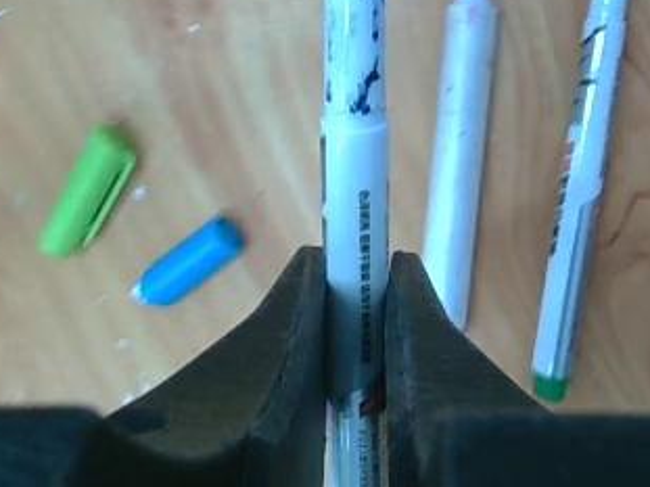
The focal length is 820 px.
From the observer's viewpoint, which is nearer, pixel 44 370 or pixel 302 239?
pixel 302 239

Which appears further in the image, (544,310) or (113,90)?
(113,90)

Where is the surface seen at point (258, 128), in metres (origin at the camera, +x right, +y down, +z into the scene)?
(-0.018, -0.033, 0.229)

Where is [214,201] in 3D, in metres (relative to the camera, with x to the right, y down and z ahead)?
(-0.031, -0.012, 0.238)

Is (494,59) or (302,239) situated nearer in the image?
(494,59)

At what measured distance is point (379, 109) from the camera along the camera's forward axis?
0.377 feet

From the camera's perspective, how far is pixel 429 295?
11.8 centimetres

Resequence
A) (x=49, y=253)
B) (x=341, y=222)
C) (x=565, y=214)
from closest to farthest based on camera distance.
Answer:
(x=341, y=222), (x=565, y=214), (x=49, y=253)

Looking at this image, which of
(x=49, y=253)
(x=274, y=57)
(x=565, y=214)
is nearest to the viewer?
(x=565, y=214)

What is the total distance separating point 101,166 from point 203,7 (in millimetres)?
53

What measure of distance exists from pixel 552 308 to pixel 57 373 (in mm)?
156

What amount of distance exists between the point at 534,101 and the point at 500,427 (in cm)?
18.3

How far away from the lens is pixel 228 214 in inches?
9.36

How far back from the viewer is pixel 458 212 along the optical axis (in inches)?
8.24

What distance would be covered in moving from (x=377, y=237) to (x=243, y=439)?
57 millimetres

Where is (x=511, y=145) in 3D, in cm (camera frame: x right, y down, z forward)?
(4.9, -2.6, 21.0)

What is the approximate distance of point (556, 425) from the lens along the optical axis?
34 millimetres

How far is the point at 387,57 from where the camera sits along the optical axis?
0.700ft

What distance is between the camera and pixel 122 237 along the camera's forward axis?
25.0cm

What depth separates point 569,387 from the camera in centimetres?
22.1

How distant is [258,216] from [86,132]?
0.058m

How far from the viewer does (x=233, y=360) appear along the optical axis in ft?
0.315

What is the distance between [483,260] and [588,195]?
1.37 inches
